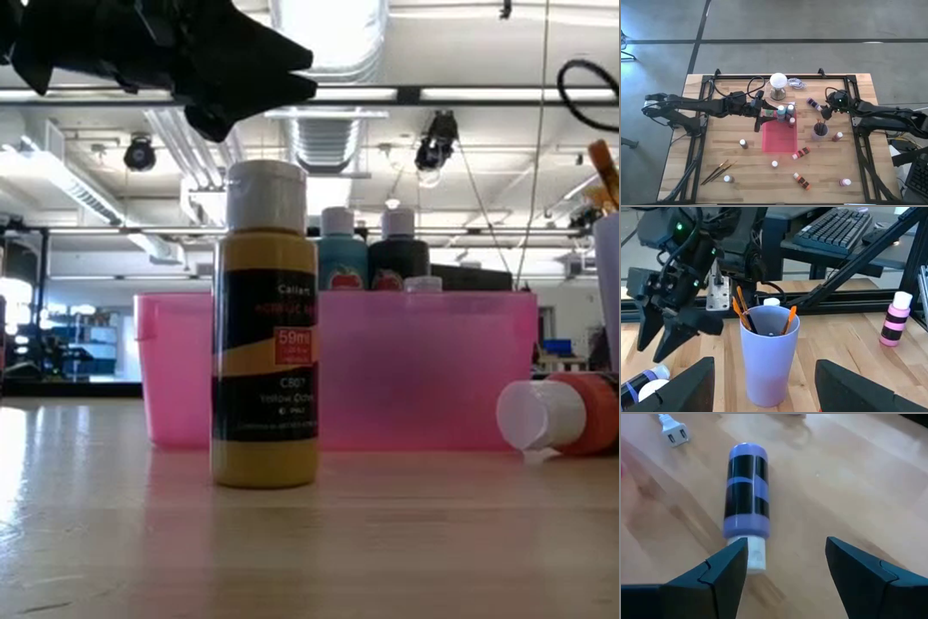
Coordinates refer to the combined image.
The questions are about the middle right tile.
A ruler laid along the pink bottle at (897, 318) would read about 4 inches.
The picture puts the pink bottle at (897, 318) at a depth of 19 inches.
